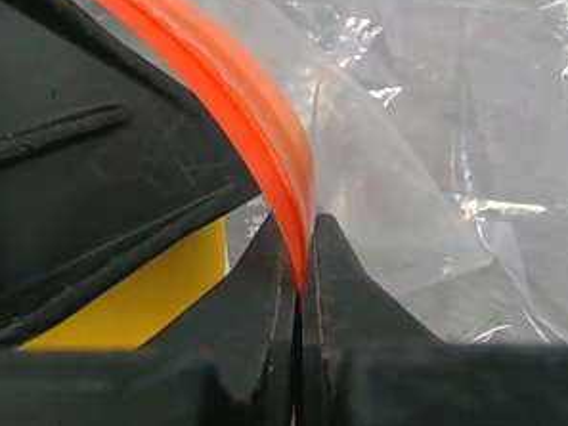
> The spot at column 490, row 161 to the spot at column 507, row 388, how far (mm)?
Approximately 254 millimeters.
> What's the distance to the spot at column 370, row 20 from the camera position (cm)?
Approximately 30.0 centimeters.
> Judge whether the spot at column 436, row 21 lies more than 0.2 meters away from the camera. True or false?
True.
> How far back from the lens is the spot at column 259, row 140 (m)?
Approximately 0.134 meters.
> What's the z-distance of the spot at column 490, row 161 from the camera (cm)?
Approximately 27.7 centimeters.
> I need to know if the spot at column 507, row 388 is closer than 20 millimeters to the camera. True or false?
False.
